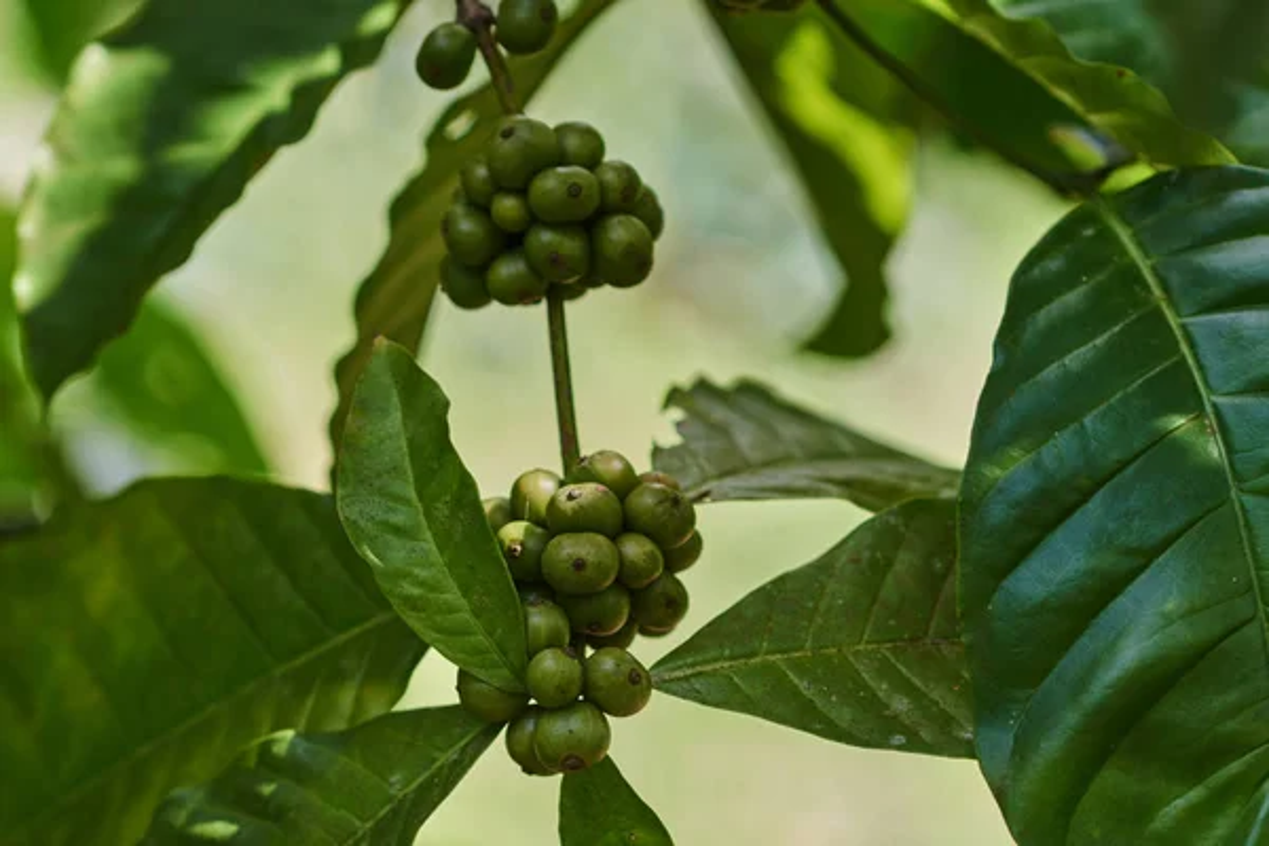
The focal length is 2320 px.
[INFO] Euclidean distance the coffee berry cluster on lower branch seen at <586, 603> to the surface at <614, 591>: 5 millimetres
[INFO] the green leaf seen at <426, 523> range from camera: 365 millimetres
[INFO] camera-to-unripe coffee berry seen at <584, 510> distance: 370 millimetres
